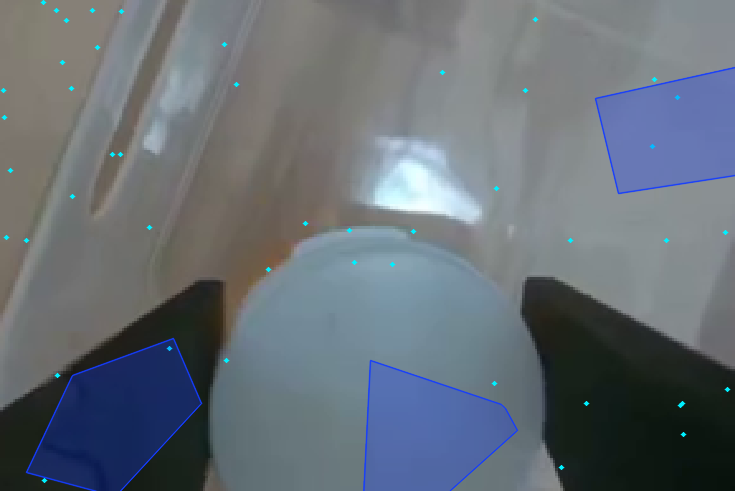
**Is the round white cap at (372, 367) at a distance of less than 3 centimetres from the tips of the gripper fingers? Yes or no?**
Yes

